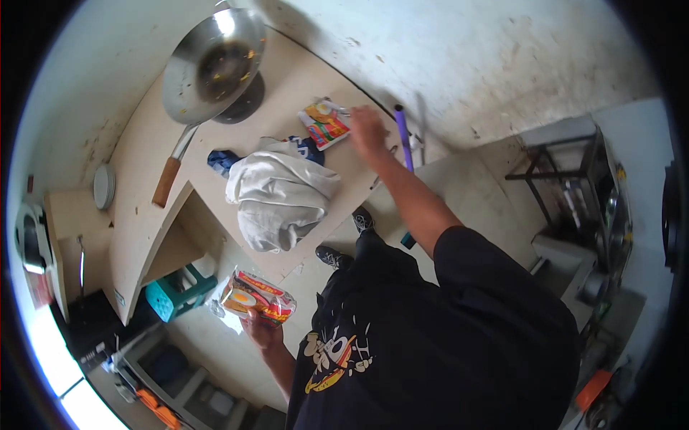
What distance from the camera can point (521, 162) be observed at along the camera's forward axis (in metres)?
1.298

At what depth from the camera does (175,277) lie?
1.427 m

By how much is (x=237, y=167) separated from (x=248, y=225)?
0.150 m

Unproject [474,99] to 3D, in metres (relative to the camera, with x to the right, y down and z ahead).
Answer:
(0.212, -0.194, 0.277)

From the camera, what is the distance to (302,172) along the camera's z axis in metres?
0.475

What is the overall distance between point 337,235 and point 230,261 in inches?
31.38

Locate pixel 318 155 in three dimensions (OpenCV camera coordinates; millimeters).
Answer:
(-71, -167, 572)

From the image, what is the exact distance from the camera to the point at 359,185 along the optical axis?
61.8 centimetres

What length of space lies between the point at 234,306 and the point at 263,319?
5.8 centimetres

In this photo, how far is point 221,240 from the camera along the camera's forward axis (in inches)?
55.13

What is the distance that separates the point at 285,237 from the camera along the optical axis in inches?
20.33

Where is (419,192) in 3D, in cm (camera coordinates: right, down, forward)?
(13.4, -4.5, 37.7)

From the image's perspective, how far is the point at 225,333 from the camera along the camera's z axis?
1548 millimetres

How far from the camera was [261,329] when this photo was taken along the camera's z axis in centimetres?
33.1

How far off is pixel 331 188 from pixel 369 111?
0.207 meters

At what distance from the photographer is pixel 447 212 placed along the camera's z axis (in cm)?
34.6
